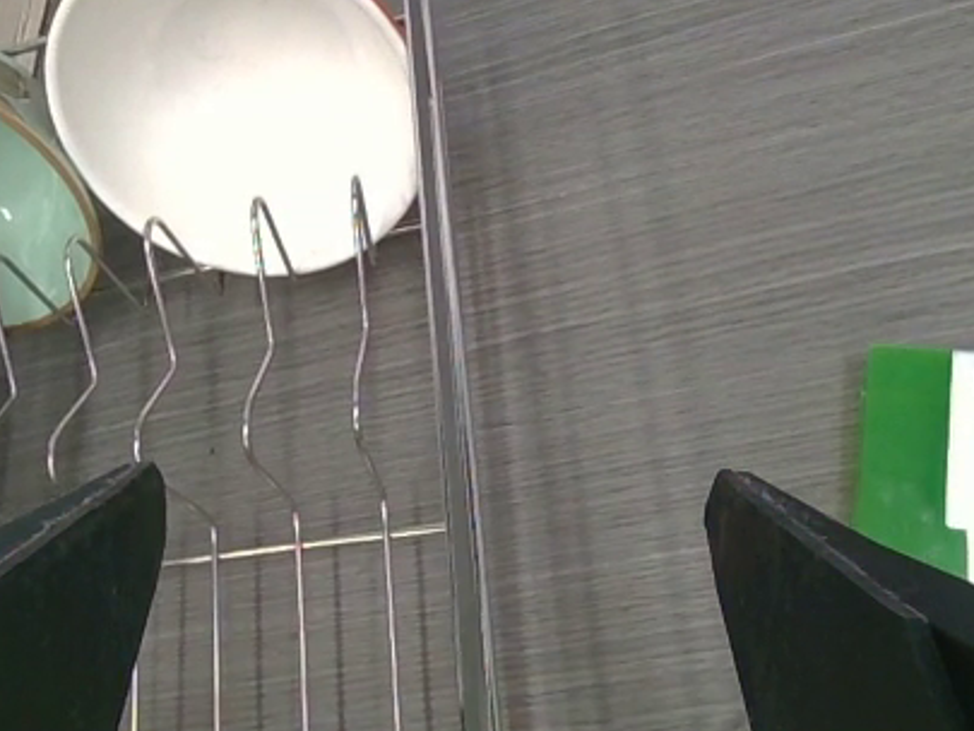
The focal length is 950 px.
The gap between the jaw tips and the cream-white bowl @ (224,70) is about 19.1 cm.
